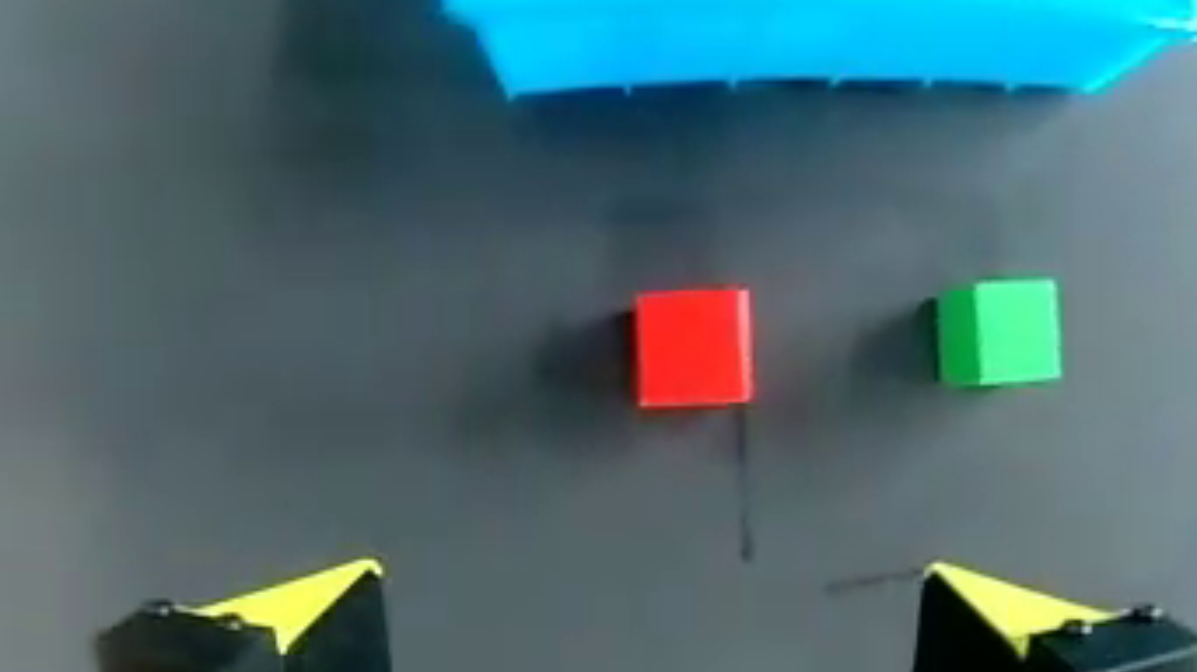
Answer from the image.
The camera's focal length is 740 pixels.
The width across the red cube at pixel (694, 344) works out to 0.032 m.
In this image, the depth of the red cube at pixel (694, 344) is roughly 0.195 m.
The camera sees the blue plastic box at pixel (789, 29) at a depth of 0.191 m.
